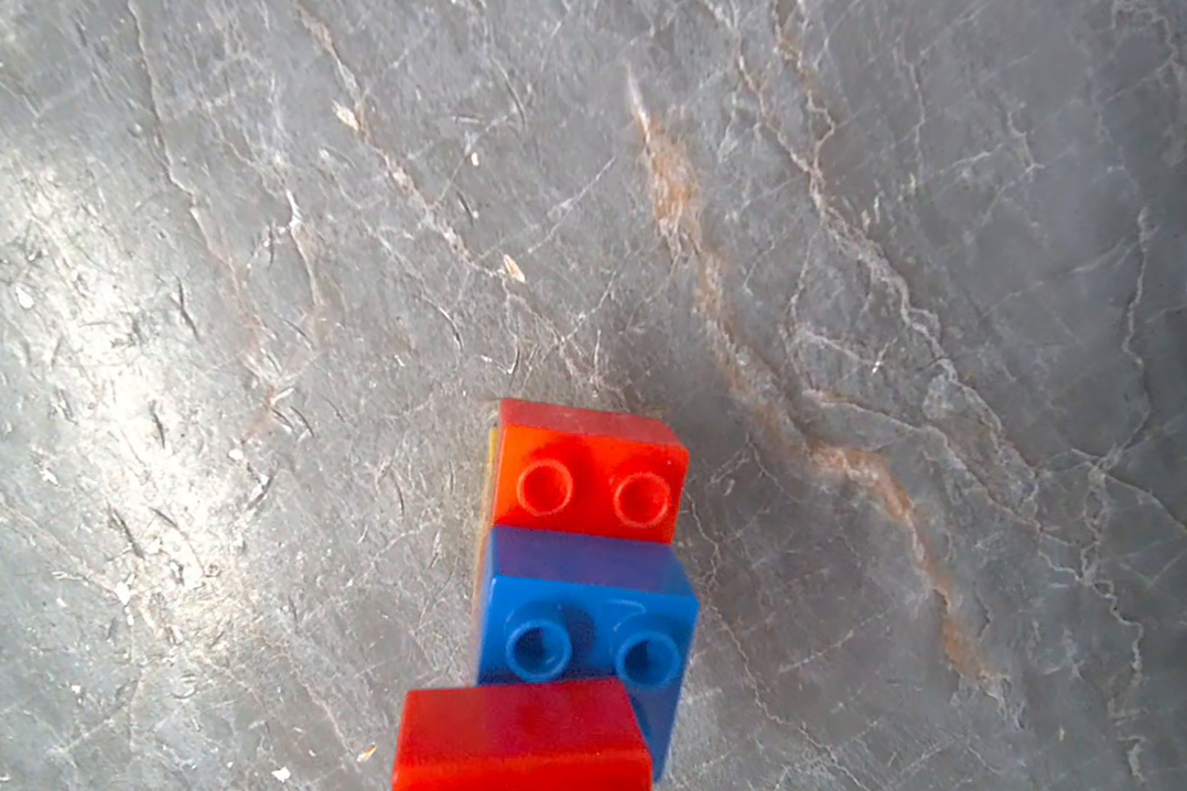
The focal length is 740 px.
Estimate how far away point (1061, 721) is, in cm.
20.8
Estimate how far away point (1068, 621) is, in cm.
20.0
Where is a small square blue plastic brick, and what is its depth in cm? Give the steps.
Pixel: (582, 602)
Edges: (478, 619), (686, 665)
Apparent size = sqrt((686 - 478)^2 + (665 - 619)^2) = 213 px
Actual size ≈ 3.1 cm
Depth = focal length * actual size / apparent size = 740 * 3.1 / 213 = 10.8 cm
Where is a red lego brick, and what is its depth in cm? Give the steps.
Pixel: (589, 473)
Edges: (492, 459), (683, 485)
Apparent size = sqrt((683 - 492)^2 + (485 - 459)^2) = 193 px
Actual size ≈ 3.2 cm
Depth = focal length * actual size / apparent size = 740 * 3.2 / 193 = 12.3 cm
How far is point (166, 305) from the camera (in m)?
0.172
